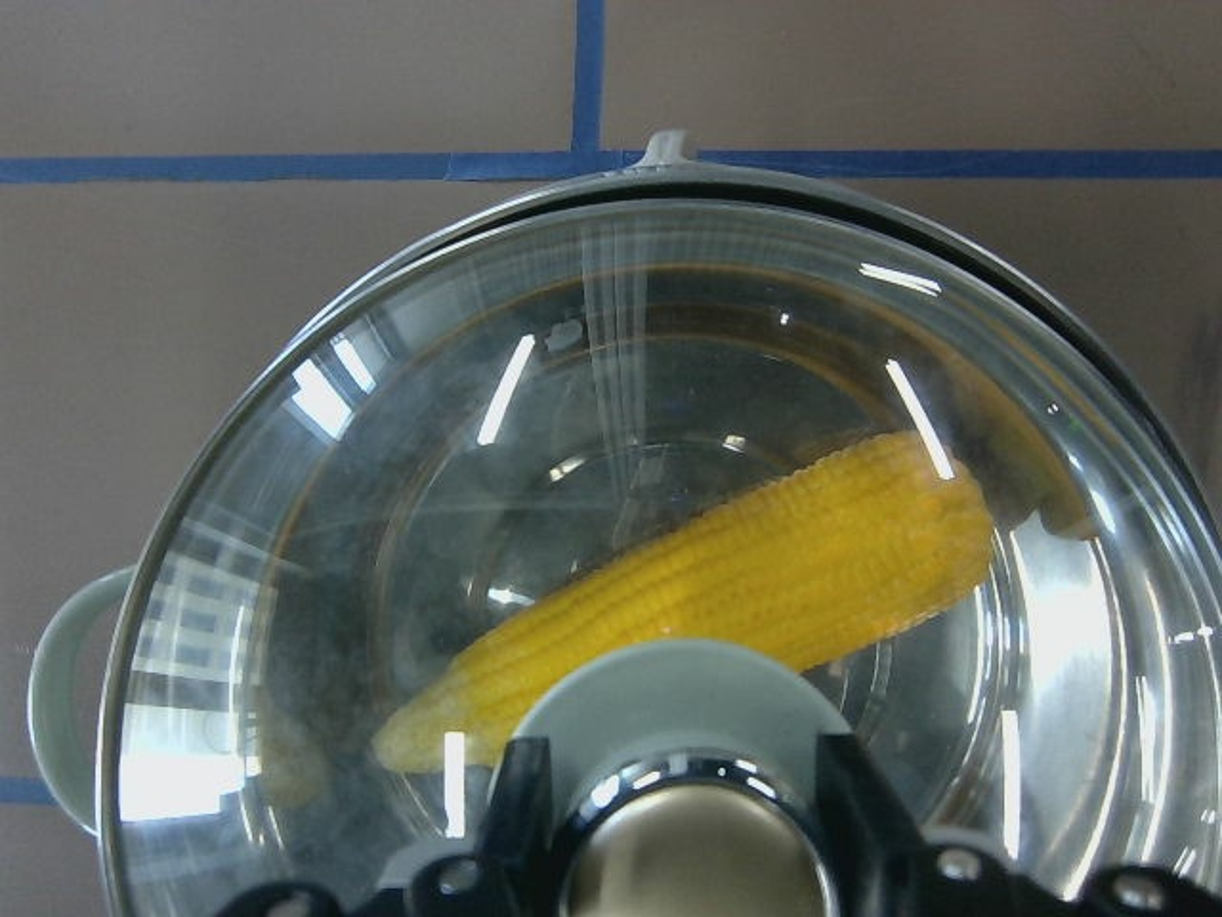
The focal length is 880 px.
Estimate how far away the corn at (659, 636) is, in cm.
23.4
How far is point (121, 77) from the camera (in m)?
0.329
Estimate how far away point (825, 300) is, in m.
0.203
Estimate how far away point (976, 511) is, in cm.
22.5
